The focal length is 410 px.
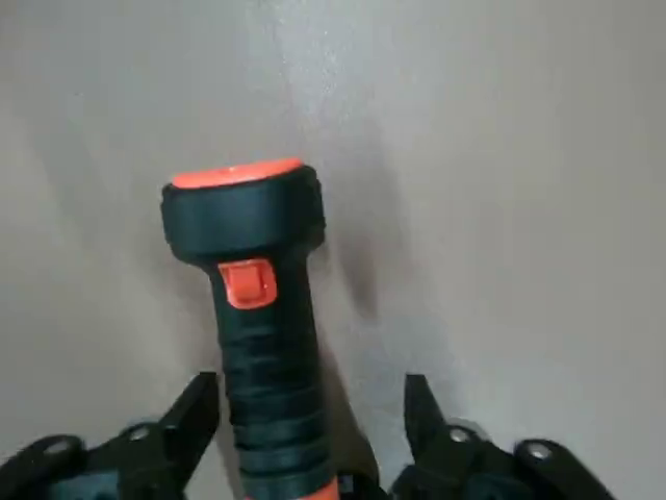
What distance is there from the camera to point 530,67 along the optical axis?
6.76 inches

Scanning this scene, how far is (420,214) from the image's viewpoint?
18.1 centimetres

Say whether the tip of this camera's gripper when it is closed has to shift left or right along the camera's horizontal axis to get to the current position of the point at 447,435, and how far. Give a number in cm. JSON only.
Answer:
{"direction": "right", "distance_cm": 3.7}

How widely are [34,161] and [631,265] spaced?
272 millimetres

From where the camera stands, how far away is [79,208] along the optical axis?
0.18 meters

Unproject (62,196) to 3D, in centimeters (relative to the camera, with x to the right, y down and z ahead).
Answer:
(-11.9, -2.6, 17.5)

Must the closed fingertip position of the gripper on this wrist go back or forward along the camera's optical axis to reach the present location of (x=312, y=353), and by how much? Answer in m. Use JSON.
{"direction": "back", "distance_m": 0.028}

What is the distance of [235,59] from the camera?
167 millimetres

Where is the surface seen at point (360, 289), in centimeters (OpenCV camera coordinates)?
(1.2, 1.5, 18.6)

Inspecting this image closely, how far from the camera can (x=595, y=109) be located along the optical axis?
0.576 ft

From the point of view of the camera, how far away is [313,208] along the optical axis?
0.390 ft

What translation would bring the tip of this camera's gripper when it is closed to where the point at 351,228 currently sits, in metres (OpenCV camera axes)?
(0.016, -0.063, 0.025)

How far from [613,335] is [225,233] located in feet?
0.63

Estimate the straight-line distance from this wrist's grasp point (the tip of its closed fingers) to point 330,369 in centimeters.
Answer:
3.7

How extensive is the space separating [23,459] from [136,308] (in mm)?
97

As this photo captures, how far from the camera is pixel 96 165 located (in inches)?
6.80

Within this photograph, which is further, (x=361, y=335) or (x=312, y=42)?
(x=361, y=335)

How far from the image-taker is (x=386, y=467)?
0.663 ft

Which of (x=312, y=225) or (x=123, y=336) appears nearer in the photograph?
(x=312, y=225)

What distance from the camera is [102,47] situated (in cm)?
16.5

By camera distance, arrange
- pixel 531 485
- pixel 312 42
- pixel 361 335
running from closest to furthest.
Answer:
pixel 531 485, pixel 312 42, pixel 361 335

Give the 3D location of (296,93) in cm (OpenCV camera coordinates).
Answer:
(-1.6, -6.9, 17.0)

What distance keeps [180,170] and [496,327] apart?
161 mm

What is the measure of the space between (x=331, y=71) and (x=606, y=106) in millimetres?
121

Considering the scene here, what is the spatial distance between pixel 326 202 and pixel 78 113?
111 millimetres

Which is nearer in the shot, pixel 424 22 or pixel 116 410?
pixel 424 22

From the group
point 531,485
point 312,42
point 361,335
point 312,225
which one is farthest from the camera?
point 361,335
